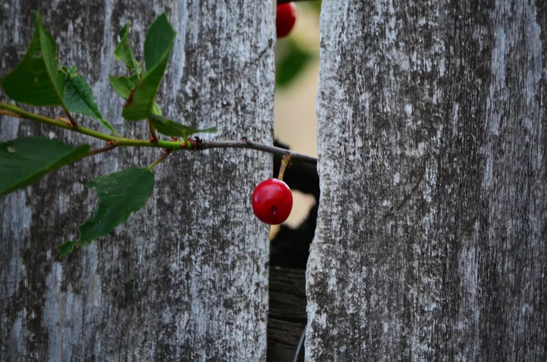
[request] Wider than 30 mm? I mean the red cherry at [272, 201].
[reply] no
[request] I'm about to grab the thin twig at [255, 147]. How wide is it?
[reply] 3 mm
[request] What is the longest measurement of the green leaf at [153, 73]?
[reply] 36 mm
